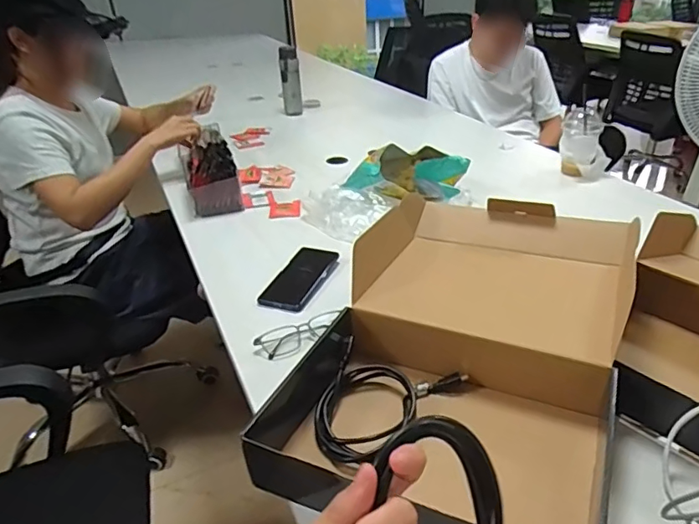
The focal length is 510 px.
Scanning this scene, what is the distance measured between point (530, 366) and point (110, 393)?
1.391 meters

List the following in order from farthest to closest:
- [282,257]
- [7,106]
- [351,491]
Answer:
[7,106]
[282,257]
[351,491]

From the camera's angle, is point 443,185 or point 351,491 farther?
point 443,185

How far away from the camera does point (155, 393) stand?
1.657 m

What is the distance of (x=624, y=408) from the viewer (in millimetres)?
592

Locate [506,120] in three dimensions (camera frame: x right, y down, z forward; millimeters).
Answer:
(589, -525, 1888)

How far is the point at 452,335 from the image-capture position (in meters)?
0.635

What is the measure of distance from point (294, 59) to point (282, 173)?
61.1 cm

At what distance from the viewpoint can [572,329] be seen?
1.988 feet

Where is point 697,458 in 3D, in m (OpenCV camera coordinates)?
(0.381, 0.215, 0.523)

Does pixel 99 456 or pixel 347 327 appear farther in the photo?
pixel 99 456

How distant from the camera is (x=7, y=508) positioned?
3.020ft

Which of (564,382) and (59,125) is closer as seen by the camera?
(564,382)

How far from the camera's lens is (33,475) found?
0.973 m

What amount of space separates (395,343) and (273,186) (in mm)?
697

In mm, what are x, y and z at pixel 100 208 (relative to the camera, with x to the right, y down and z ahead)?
(-545, -116, 1203)

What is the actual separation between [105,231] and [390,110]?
1.073 meters

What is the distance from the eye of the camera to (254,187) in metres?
1.230

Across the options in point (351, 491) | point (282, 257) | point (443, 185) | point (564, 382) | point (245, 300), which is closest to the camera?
point (351, 491)

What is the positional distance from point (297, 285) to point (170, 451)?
0.948 meters

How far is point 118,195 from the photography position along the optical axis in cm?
120.2

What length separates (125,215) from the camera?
1458 millimetres

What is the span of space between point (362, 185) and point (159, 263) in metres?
0.584
